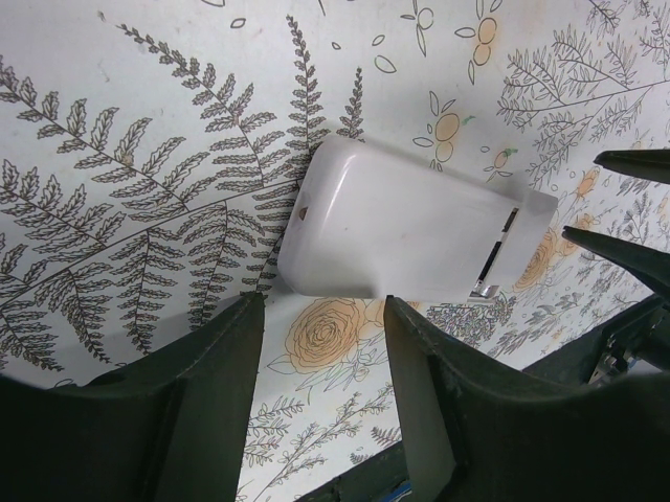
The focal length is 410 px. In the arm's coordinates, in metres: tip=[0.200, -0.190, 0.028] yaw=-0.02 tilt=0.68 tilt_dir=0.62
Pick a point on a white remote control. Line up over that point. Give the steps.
White remote control: pixel (419, 235)
Where the gripper would land: (303, 286)
Error right in the image ≈ 0.040 m
Error up in the image ≈ 0.020 m
Image right, in the arm's axes = (cos(yaw), sin(yaw)) = (cos(-0.02), sin(-0.02)) = (1.000, -0.020)
Image up, in the arm's axes = (-sin(yaw), cos(yaw)) = (0.020, 1.000)
Move = error right × image right + error up × image up = 0.040 × (1.000, -0.020) + 0.020 × (0.020, 1.000) = (0.040, 0.019) m
Goal = tip + move = (0.200, -0.190) + (0.040, 0.019) = (0.240, -0.171) m
Length of the move = √(0.040² + 0.019²) = 0.044 m
Lined up already (within 0.02 m)? 0.044 ≥ 0.02, so no
